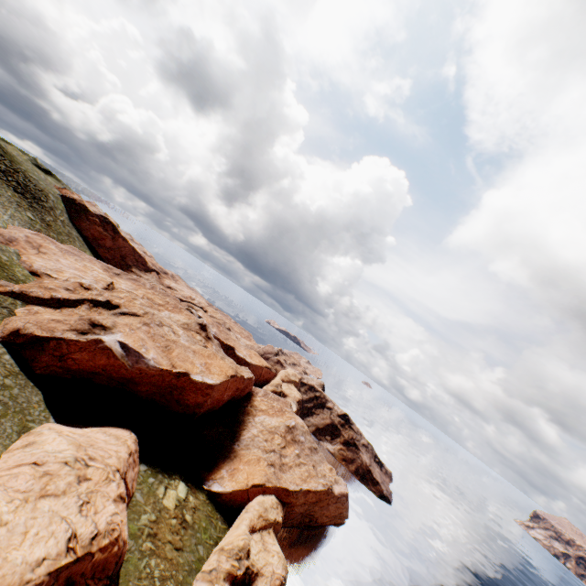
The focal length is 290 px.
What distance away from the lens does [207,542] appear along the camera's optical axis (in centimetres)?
2927

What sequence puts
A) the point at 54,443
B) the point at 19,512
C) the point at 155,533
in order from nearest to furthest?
1. the point at 19,512
2. the point at 54,443
3. the point at 155,533

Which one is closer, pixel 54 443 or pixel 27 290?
pixel 54 443

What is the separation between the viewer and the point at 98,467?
21828 millimetres

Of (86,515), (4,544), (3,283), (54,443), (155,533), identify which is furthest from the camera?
(3,283)

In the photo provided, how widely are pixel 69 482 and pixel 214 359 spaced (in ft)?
90.8

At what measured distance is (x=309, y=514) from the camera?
137 feet

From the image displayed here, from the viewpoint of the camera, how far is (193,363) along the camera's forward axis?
139ft

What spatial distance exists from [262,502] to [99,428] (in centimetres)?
1976

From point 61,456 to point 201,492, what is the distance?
62.4 ft

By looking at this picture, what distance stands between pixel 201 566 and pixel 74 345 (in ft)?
77.9

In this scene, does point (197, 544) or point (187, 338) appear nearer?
point (197, 544)

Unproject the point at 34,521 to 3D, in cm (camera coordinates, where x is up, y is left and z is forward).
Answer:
(-1271, 1439, 1630)

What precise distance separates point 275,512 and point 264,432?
54.5 feet

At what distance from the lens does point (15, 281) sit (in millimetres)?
32750

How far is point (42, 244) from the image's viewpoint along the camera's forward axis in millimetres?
43406

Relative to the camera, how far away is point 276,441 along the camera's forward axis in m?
49.1

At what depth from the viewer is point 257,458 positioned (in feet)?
136

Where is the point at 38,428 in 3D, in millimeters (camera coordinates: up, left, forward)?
(-10825, 20365, 23484)

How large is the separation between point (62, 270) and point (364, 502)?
7140cm

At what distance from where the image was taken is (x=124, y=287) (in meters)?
54.7

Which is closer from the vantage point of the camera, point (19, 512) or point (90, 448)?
point (19, 512)

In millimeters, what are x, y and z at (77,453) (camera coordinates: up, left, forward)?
(-11714, 15719, 21359)
